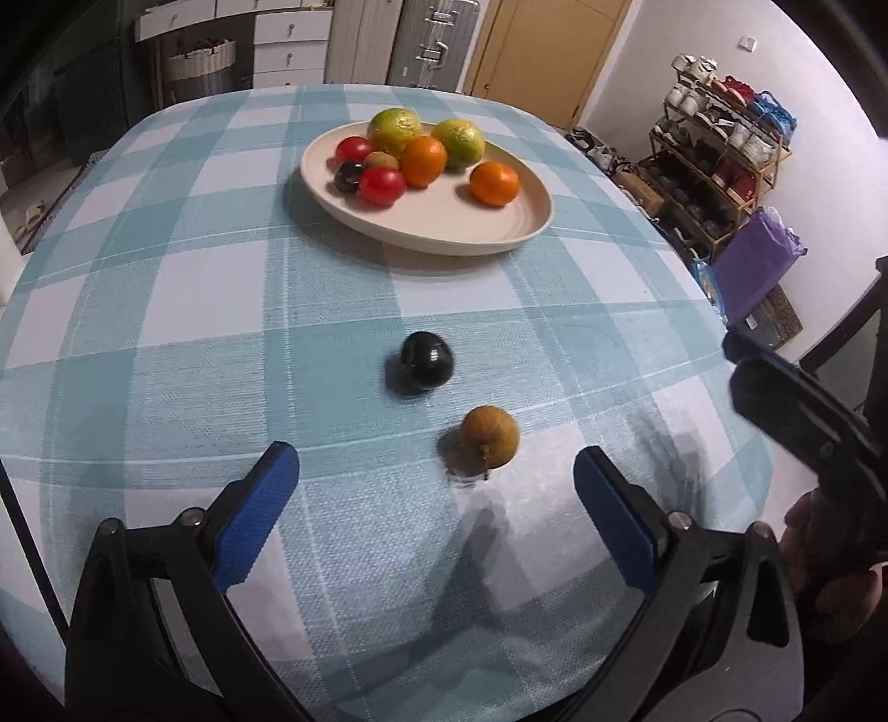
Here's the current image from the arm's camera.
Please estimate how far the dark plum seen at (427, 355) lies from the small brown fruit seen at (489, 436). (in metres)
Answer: 0.050 m.
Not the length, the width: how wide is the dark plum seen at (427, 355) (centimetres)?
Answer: 2.8 cm.
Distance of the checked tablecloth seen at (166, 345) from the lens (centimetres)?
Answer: 16.0 cm.
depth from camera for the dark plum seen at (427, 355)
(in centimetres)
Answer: 17.1 cm.
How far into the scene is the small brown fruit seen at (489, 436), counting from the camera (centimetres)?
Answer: 15.5 cm.
